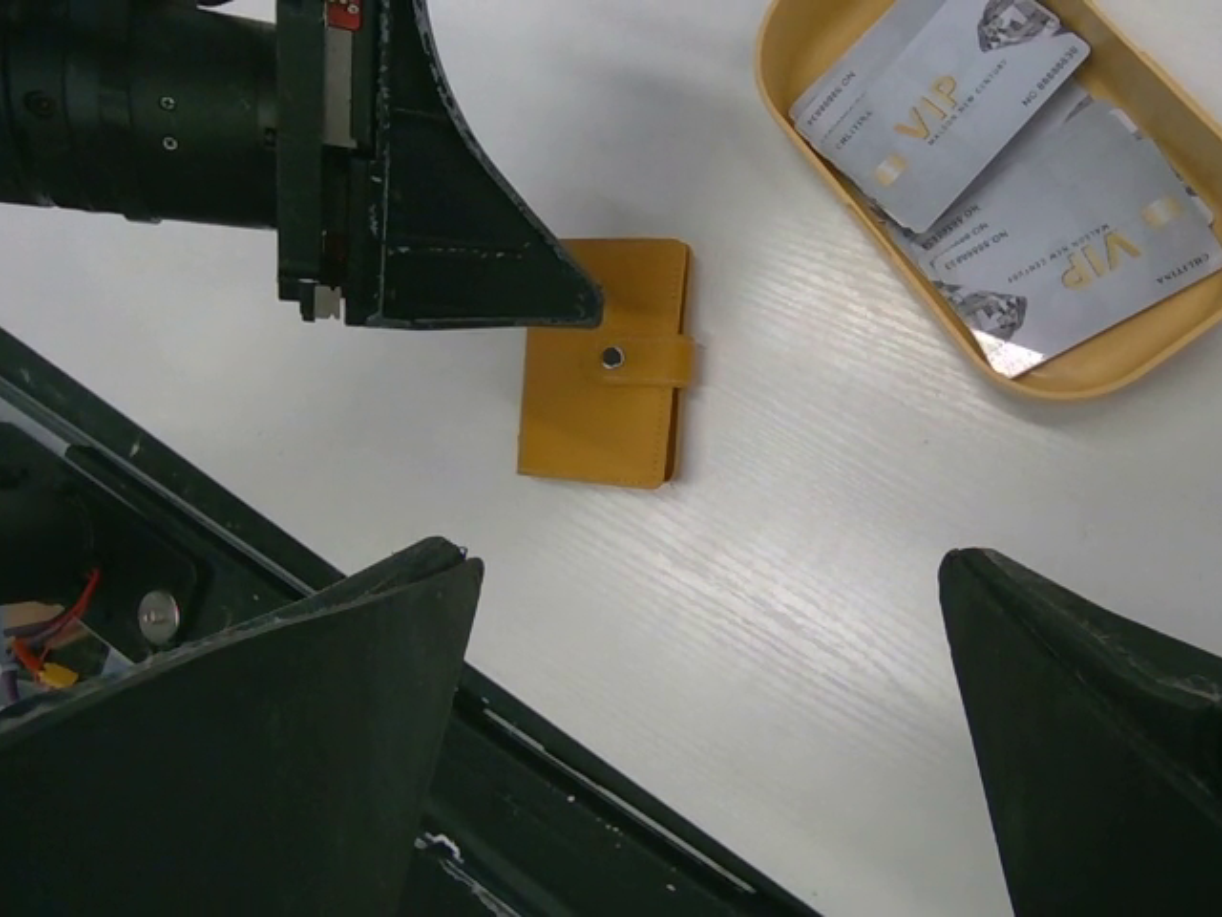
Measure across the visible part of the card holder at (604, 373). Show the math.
True span ≈ 10.3 cm
Edge pixels: (599, 483), (618, 239)
Span in pixels = √((618 − 599)² + (483 − 239)²) = 245 px
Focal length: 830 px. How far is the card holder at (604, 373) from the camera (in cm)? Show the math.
Distance from the camera = focal length × true span / span in pixels = 830 × 10.3 / 245 = 34.9 cm
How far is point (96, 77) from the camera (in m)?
0.194
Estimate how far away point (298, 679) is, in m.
0.088
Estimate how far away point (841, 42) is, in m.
0.321
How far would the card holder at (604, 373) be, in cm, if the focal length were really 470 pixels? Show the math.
Distance from the camera = focal length × true span / span in pixels = 470 × 10.3 / 245 = 19.8 cm
